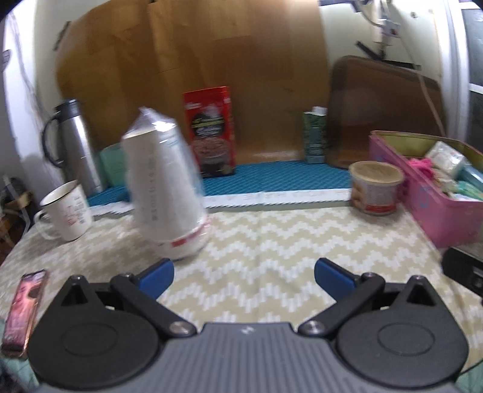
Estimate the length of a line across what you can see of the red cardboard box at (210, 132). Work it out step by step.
True size: about 9.1 cm
Edge pixels: (189, 135), (233, 129)
Size in pixels = sqrt((233 - 189)^2 + (135 - 129)^2) = 44 px
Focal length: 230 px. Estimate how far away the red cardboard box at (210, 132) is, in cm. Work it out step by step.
Distance = focal length * true size / size in pixels = 230 * 9.1 / 44 = 47.6 cm
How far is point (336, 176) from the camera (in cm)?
41.4
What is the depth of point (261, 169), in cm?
49.3
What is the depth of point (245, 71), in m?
0.461
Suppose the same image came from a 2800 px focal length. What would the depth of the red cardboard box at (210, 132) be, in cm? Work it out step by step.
Distance = focal length * true size / size in pixels = 2800 * 9.1 / 44 = 579.1 cm
